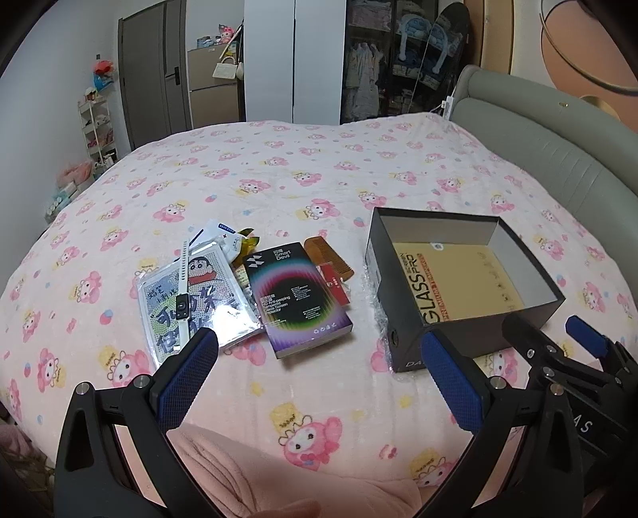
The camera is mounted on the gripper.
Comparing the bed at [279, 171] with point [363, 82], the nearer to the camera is the bed at [279, 171].
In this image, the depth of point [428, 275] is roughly 38.1 centimetres.
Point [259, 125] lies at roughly 106.5 centimetres from the camera.
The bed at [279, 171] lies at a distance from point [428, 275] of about 51.9 centimetres.
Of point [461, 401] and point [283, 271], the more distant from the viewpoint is point [283, 271].
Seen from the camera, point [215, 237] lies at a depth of 41.4 centimetres.
